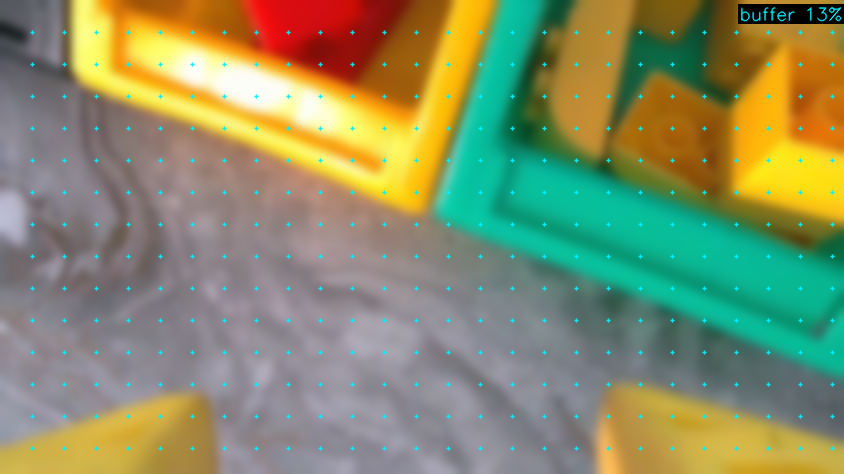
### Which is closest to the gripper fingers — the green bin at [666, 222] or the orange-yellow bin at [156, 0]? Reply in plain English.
Of the green bin at [666, 222] and the orange-yellow bin at [156, 0], the one closer to the gripper's fingertips is the green bin.

